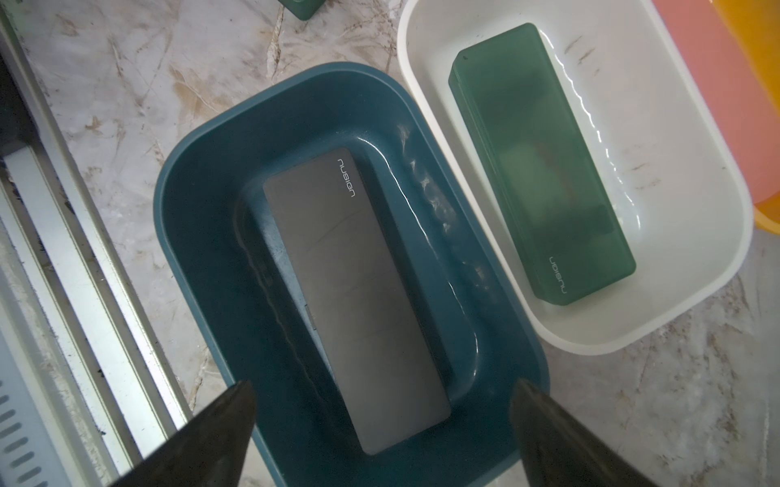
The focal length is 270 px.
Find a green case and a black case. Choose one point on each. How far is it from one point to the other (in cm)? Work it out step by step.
Green case: at (540, 169), depth ≈ 21.1 cm
Black case: at (358, 295), depth ≈ 19.6 cm
Offset across the image ≈ 16.5 cm
Depth offset = 21.1 - 19.6 = 1.5 cm
Straight-line distance = sqrt(offset across the image^2 + depth offset^2) = sqrt(16.5^2 + 1.5^2) = 16.6 cm
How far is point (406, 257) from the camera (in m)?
0.222
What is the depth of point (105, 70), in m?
0.219
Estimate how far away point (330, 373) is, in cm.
21.6
